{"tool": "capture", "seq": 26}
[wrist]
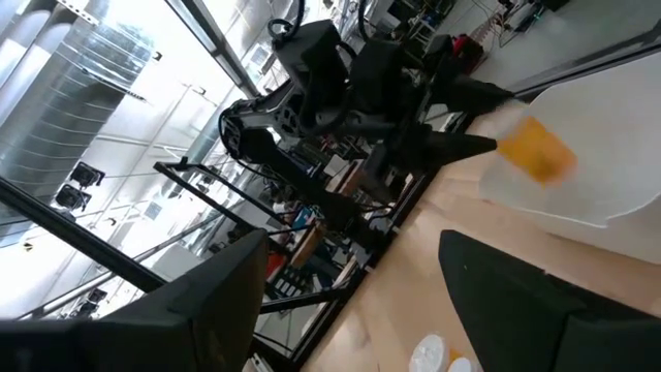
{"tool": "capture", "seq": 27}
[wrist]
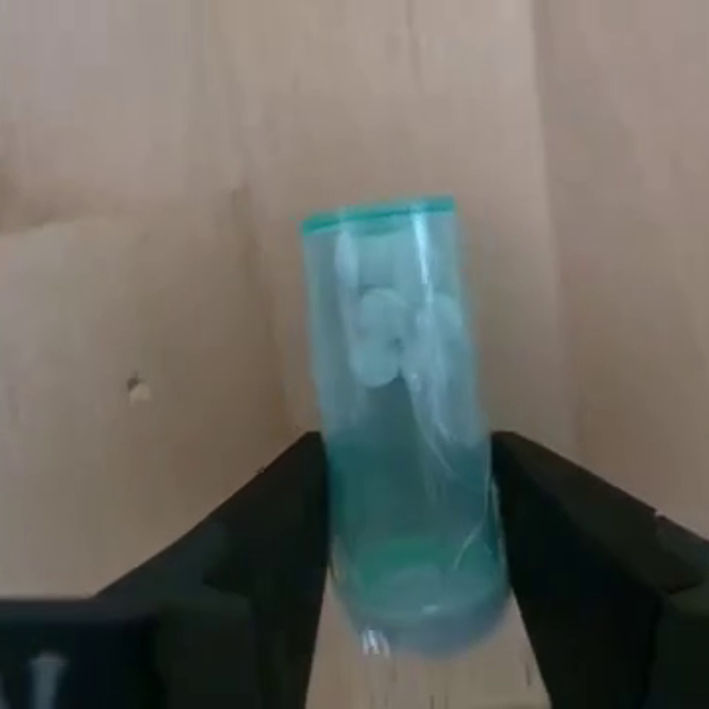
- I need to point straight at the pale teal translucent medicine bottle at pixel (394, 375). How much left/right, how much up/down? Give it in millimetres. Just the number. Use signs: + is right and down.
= [-6, -24]
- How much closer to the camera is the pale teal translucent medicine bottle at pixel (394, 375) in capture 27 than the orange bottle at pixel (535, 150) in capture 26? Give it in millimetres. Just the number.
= 227
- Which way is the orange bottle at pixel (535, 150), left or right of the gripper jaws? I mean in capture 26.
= right
